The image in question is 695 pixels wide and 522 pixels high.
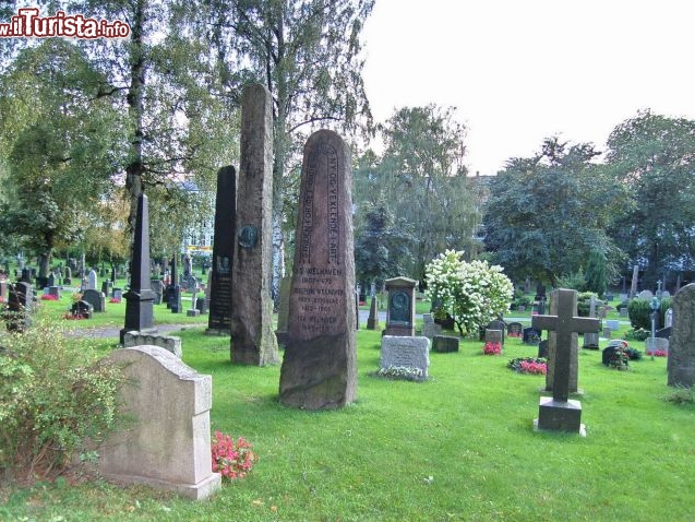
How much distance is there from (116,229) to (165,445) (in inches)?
1252

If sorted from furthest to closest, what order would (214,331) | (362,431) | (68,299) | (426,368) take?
(68,299) → (214,331) → (426,368) → (362,431)

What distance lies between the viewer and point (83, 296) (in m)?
20.6

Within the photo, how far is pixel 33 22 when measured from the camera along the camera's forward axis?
15.3 metres

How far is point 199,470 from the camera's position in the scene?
4419 millimetres

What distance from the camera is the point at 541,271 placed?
32683mm

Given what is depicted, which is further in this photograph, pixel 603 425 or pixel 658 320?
pixel 658 320

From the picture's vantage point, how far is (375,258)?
31408mm

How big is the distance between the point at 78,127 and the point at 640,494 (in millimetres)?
18584

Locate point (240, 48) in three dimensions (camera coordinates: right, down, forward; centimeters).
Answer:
(-424, -842, 2114)

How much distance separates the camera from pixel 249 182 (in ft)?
35.7

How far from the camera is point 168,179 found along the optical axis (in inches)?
798

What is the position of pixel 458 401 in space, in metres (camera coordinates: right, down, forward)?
(1.77, 2.23, 8.39)

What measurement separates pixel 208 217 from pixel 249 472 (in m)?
18.0

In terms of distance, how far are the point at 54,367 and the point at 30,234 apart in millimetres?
28192

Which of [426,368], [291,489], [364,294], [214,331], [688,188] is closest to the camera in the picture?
[291,489]

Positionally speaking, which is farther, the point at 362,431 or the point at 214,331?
the point at 214,331

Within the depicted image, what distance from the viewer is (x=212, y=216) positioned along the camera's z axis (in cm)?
2199

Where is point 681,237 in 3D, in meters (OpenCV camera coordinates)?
(28.78, -2.02, 45.10)

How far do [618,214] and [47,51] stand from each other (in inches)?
1338

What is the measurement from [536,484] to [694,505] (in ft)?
4.57

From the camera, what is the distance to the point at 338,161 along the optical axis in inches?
311

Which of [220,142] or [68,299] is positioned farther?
[68,299]
